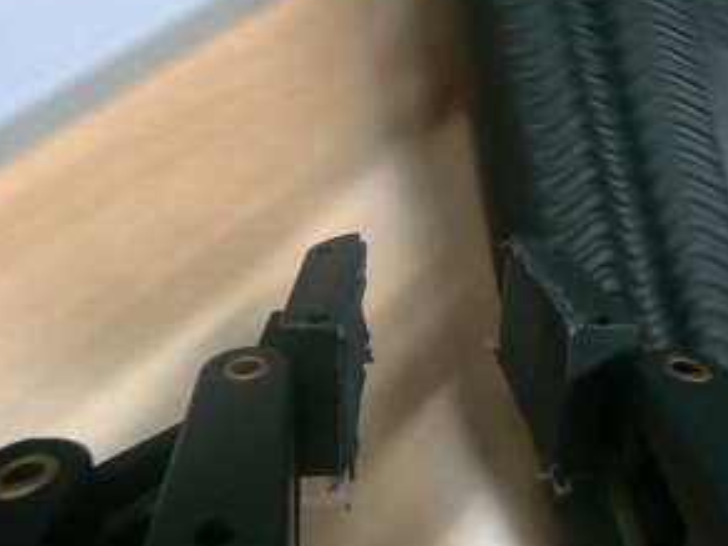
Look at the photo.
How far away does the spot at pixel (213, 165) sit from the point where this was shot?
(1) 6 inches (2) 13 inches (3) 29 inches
1
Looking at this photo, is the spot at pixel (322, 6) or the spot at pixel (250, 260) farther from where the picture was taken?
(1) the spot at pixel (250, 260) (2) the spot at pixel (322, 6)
2
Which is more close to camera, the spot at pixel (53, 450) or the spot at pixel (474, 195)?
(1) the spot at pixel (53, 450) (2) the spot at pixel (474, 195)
1
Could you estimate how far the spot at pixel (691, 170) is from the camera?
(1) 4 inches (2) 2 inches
1
